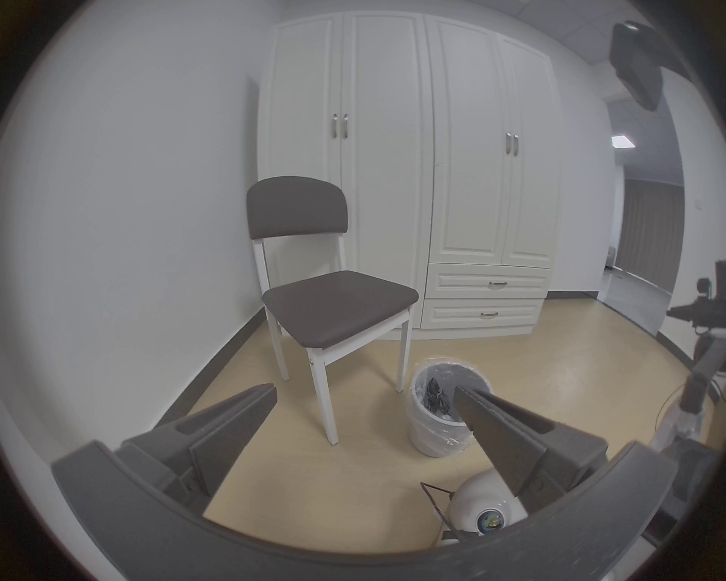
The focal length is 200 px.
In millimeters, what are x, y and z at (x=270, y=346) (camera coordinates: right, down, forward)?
(-513, 314, 1012)

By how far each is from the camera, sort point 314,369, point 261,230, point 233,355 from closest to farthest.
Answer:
point 314,369
point 261,230
point 233,355

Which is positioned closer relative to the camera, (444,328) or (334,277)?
(334,277)

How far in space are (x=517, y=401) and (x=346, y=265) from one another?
971 mm

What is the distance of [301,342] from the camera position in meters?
0.367

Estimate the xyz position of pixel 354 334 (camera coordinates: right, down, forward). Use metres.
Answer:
(-0.018, 0.096, 0.420)

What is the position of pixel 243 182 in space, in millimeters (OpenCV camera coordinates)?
(-694, -633, 950)

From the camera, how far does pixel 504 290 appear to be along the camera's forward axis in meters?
0.915

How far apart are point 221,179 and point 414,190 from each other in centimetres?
93.3

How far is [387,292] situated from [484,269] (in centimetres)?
63.0

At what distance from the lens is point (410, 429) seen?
0.543 meters

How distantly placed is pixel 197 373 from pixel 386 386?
2.677 feet

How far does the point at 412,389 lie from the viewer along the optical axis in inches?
18.67

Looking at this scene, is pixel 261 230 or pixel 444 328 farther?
pixel 444 328

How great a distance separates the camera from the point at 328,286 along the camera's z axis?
625 mm

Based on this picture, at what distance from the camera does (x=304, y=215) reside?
2.106 ft

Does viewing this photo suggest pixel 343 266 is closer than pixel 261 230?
No

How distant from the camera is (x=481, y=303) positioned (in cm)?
95.4

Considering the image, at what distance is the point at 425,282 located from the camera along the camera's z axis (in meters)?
0.930

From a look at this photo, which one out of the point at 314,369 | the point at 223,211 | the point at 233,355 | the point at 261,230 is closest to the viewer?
the point at 314,369

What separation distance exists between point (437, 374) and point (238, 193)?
128.1cm

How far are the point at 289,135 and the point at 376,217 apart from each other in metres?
0.541

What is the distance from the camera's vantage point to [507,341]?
98.6cm
